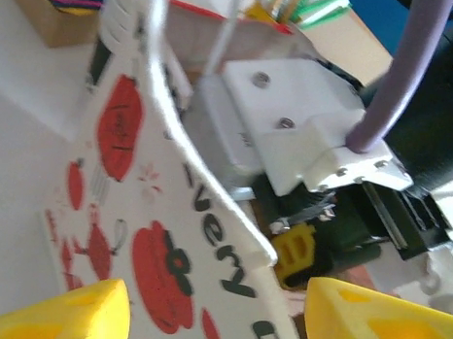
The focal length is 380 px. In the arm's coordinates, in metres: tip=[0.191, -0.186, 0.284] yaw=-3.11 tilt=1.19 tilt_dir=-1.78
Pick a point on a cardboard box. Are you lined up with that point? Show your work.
Cardboard box: at (59, 29)
Where the gripper would land, going straight down: below the picture
Gap right in the picture ≈ -0.074 m
Gap up in the picture ≈ 0.373 m
Picture right, in the arm's axes = (cos(yaw), sin(yaw)) = (cos(-3.11), sin(-3.11)) = (-1.000, -0.032)
Picture up, in the arm's axes = (-sin(yaw), cos(yaw)) = (0.032, -1.000)
Move = gap right · picture right + gap up · picture up = -0.074 · (-1.000, -0.032) + 0.373 · (0.032, -1.000) = (0.086, -0.371) m
New position = tip + move = (0.191, -0.186) + (0.086, -0.371) = (0.277, -0.557) m
Distance to move = √(0.086² + (-0.371)²) = 0.381 m
Lined up (within 0.02 m)? 0.381 ≥ 0.02, so no
